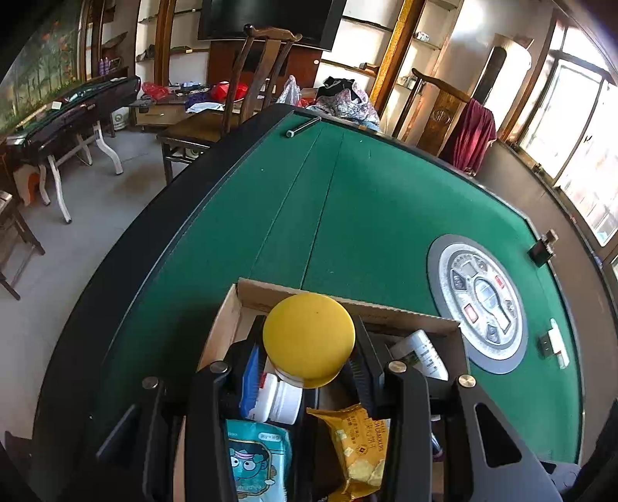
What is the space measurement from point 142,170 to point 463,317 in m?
1.956

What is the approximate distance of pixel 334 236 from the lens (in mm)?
270

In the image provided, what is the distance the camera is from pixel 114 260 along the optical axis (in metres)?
0.181

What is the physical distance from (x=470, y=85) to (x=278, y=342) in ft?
7.198

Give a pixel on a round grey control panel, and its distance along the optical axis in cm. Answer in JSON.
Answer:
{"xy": [479, 301], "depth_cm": 25.9}

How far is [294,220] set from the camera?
0.892 feet

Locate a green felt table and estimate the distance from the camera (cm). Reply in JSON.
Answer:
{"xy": [367, 200], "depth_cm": 33.1}

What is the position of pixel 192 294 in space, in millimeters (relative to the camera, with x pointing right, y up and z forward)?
(-101, -31, 189)

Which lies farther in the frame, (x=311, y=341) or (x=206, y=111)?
(x=206, y=111)

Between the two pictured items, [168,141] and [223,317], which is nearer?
[223,317]

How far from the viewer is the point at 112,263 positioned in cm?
17.8

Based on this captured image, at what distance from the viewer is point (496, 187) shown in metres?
1.374

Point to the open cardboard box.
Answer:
[347,303]

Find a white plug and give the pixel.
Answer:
[554,343]

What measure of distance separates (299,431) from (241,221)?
8.30 inches

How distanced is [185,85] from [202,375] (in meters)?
2.713

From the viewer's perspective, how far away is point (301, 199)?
29.8 centimetres

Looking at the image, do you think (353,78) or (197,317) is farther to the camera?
(353,78)

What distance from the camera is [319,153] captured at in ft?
1.289

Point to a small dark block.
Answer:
(542, 249)

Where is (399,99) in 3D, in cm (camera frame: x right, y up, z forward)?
(79.6, 139.3, 160.4)

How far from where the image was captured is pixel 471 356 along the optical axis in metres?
0.206

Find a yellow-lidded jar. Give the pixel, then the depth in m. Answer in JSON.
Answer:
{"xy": [308, 340], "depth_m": 0.090}
